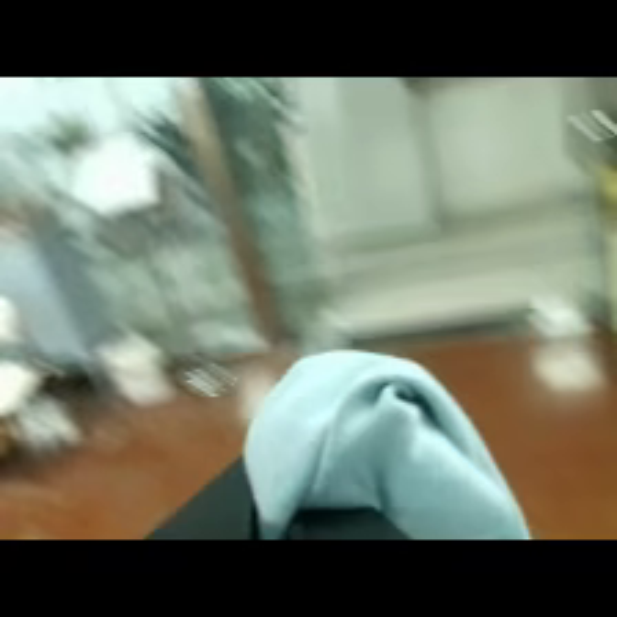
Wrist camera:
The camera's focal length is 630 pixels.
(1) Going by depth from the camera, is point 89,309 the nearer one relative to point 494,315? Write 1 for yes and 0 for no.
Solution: 0
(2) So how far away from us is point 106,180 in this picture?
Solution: 1.88 metres
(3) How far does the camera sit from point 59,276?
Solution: 2.07 metres
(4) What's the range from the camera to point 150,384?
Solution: 2.14 metres
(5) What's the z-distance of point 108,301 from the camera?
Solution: 2.11 metres
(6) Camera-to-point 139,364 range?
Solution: 2.12 metres
